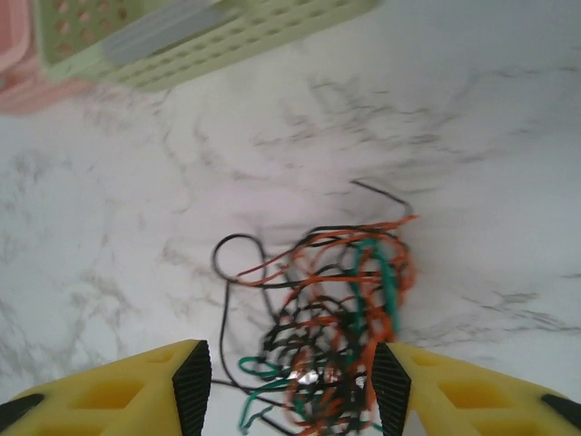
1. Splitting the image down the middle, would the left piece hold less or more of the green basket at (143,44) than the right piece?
More
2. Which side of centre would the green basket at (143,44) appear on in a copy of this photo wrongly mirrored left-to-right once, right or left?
Right
